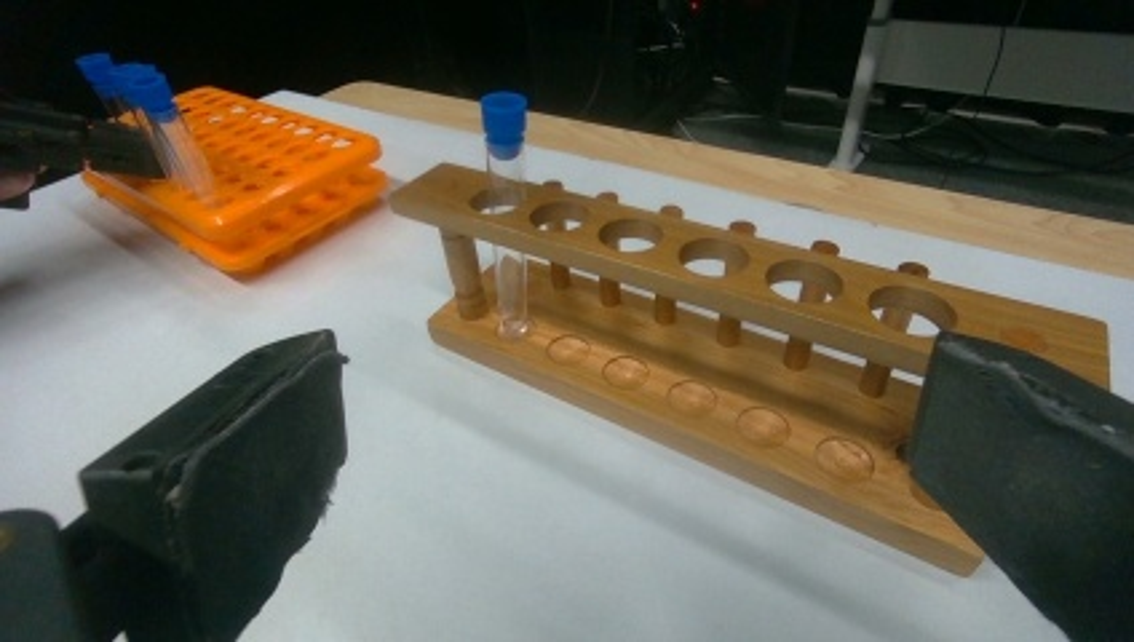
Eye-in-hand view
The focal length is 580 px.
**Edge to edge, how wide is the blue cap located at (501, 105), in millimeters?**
15 mm

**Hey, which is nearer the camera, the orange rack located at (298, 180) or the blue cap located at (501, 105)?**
the blue cap

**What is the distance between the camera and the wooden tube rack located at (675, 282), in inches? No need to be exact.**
7 in

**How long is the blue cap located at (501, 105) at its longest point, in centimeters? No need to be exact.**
2 cm

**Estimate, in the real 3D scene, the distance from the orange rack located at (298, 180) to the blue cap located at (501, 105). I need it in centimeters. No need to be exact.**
20 cm

